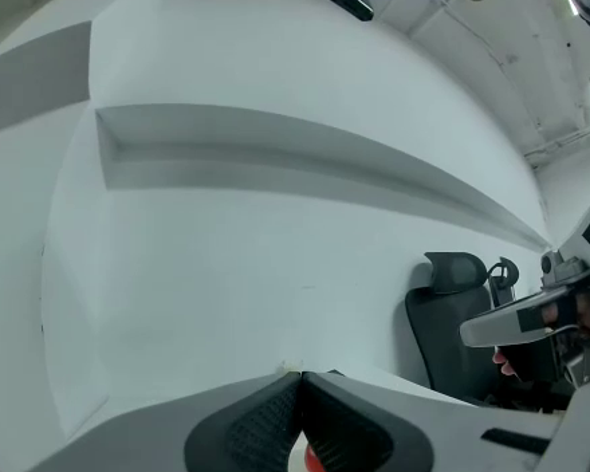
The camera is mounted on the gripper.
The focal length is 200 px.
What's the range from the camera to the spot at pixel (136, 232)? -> 18.8 in, roughly.
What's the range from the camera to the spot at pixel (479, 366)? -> 22.1 in, roughly.
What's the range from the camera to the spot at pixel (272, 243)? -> 23.2 in, roughly.
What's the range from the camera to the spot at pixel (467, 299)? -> 26.4 in, roughly.
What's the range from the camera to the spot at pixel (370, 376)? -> 19.3 in, roughly.
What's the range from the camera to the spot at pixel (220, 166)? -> 23.8 in, roughly.
